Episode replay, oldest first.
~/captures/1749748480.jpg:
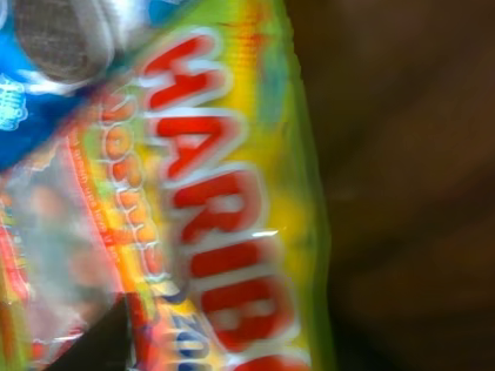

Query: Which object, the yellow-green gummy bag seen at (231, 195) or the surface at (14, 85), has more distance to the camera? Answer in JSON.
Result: {"result": "surface at (14, 85)"}
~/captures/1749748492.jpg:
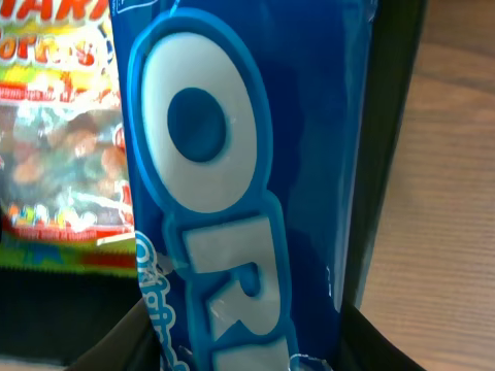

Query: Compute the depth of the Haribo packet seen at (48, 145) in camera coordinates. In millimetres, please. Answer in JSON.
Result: {"result_mm": 164}
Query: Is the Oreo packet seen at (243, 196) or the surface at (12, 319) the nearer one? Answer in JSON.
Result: {"result": "Oreo packet seen at (243, 196)"}
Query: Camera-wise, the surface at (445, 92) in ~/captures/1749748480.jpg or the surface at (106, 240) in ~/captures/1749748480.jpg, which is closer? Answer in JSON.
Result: {"result": "surface at (445, 92) in ~/captures/1749748480.jpg"}
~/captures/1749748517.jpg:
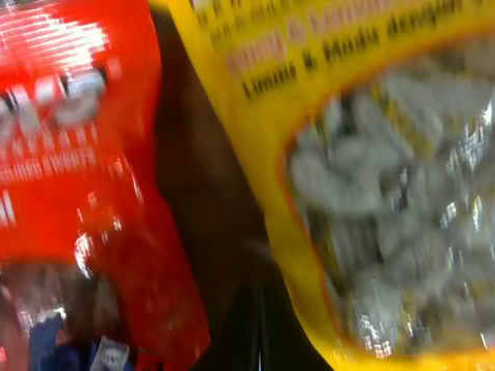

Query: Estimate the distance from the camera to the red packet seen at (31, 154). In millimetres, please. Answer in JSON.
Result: {"result_mm": 99}
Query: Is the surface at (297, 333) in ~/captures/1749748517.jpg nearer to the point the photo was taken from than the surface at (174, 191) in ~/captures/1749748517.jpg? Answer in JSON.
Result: {"result": true}
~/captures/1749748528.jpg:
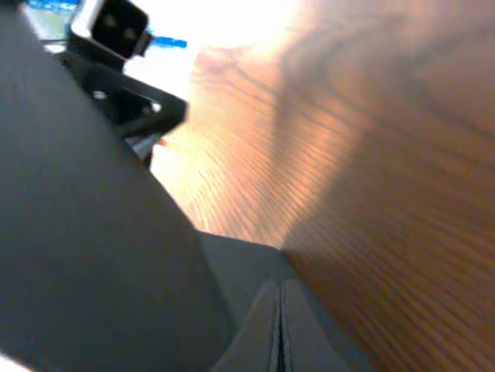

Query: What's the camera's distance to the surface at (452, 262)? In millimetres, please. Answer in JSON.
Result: {"result_mm": 166}
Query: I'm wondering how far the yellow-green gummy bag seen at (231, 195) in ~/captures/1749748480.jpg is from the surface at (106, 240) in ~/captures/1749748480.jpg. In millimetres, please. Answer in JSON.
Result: {"result_mm": 45}
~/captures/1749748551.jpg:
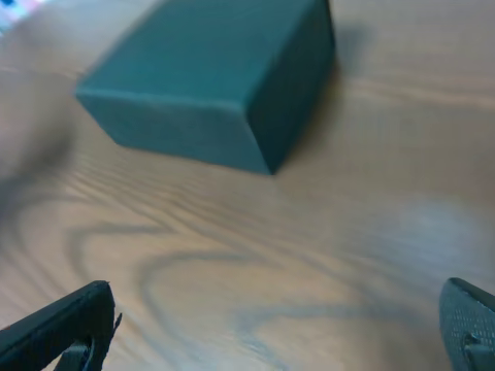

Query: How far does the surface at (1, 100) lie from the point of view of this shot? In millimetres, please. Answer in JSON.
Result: {"result_mm": 580}
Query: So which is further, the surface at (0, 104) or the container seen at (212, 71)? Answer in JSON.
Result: {"result": "surface at (0, 104)"}
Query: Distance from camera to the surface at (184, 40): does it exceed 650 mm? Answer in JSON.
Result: {"result": false}
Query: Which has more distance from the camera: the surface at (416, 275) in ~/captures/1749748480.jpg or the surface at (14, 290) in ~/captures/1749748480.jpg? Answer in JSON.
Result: {"result": "surface at (14, 290) in ~/captures/1749748480.jpg"}
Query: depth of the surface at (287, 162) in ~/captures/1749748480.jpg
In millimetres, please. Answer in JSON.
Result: {"result_mm": 83}
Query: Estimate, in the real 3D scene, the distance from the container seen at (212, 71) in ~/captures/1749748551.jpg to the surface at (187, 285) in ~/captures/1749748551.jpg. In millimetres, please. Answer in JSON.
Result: {"result_mm": 166}
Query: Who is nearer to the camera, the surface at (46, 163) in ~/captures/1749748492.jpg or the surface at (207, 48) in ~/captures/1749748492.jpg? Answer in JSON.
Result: {"result": "surface at (207, 48) in ~/captures/1749748492.jpg"}
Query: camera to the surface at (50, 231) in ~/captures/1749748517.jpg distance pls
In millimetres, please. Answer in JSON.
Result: {"result_mm": 98}
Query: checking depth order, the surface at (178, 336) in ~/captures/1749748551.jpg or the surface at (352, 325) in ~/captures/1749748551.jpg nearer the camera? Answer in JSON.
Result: {"result": "surface at (352, 325) in ~/captures/1749748551.jpg"}
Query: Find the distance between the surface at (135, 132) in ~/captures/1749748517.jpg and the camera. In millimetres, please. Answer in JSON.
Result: {"result_mm": 100}
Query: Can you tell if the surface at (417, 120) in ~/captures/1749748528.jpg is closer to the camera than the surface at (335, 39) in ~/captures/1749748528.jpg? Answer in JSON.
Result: {"result": true}
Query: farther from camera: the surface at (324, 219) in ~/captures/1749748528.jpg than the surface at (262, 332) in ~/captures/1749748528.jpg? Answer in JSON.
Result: {"result": true}
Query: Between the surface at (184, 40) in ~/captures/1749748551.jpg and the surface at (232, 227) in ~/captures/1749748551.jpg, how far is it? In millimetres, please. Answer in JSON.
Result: {"result_mm": 178}
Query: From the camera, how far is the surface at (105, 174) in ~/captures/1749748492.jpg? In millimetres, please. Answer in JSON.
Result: {"result_mm": 168}
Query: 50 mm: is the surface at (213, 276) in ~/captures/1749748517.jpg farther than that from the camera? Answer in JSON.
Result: {"result": true}
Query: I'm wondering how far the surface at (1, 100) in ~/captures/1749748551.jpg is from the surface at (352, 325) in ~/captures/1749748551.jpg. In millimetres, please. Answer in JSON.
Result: {"result_mm": 646}
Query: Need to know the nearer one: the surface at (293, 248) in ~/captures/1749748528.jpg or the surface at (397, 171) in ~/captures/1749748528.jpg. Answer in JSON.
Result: {"result": "surface at (397, 171) in ~/captures/1749748528.jpg"}
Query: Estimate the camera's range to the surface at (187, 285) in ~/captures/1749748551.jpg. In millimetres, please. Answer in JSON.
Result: {"result_mm": 255}
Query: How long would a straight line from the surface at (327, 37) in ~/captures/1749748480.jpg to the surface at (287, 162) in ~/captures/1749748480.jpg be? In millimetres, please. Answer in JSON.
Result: {"result_mm": 33}
